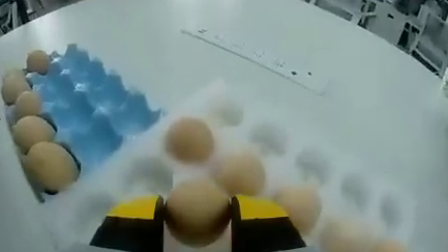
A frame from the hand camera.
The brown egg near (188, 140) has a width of 4.1 centimeters.
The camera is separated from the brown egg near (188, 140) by 17.7 centimeters.
